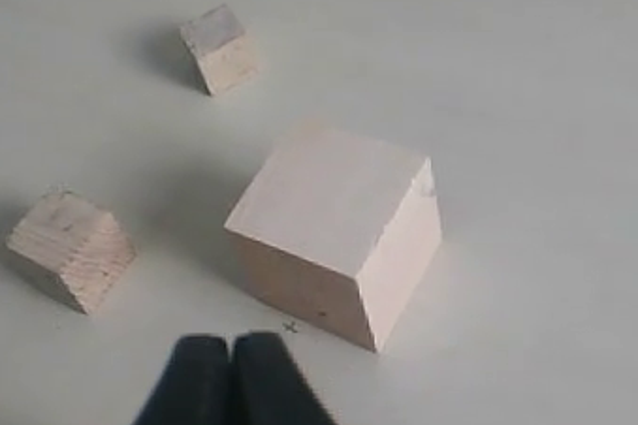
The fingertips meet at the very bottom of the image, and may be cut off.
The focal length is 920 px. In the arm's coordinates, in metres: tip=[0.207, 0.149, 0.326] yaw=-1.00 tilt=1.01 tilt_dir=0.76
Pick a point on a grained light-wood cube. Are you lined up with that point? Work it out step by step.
Grained light-wood cube: pixel (332, 228)
Where the gripper would land if lowered straight down: below the image
Gap right in the image: about -0.022 m
Gap up in the image: about 0.195 m
Image right, in the arm's axes = (cos(yaw), sin(yaw)) = (cos(-1.00), sin(-1.00)) = (0.540, -0.841)
Image up, in the arm's axes = (-sin(yaw), cos(yaw)) = (0.841, 0.540)
Move = gap right * image right + gap up * image up = -0.022 * (0.540, -0.841) + 0.195 * (0.841, 0.540) = (0.152, 0.124) m
Target = tip + move = (0.207, 0.149) + (0.152, 0.124) = (0.359, 0.273) m
Distance to move = sqrt(0.152^2 + 0.124^2) = 0.196 m
Lined up (within 0.02 m)? 0.196 >= 0.02, so no
